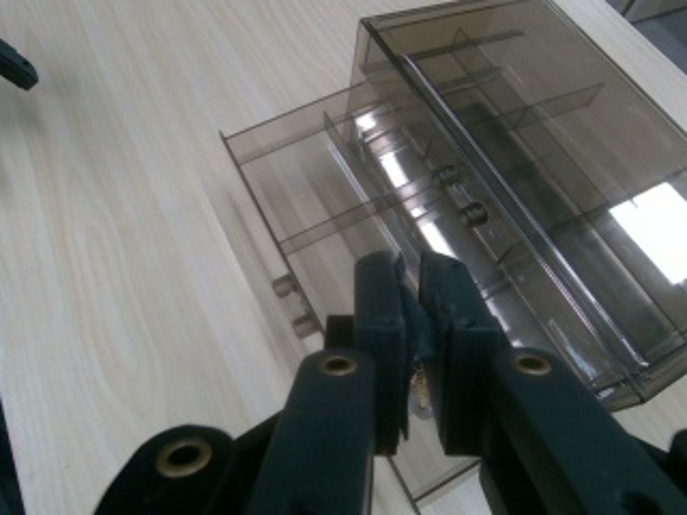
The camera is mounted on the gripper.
- depth diff pixel 117,142 - pixel 303,436: 277 mm
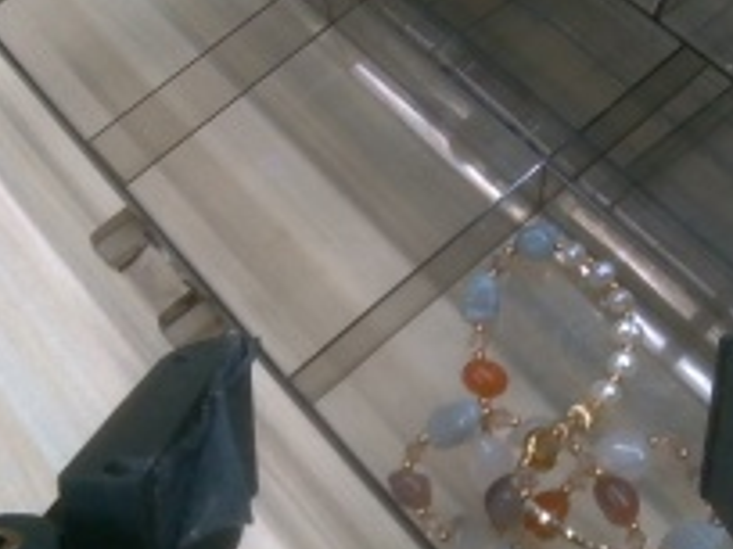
- depth diff pixel 228,138 - pixel 598,464: 87 mm
